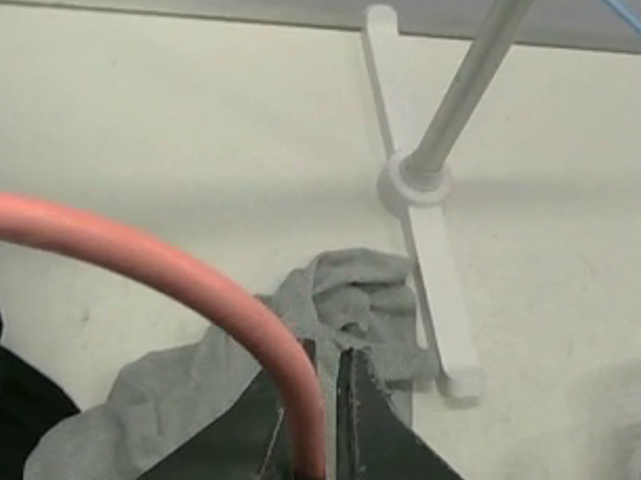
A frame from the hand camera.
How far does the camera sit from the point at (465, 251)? 67.2 centimetres
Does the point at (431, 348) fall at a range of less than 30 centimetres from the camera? no
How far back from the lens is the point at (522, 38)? 82.4 centimetres
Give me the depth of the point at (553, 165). 74.4 centimetres
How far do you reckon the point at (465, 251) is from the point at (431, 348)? 10.1 centimetres
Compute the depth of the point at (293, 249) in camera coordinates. 63.7 centimetres
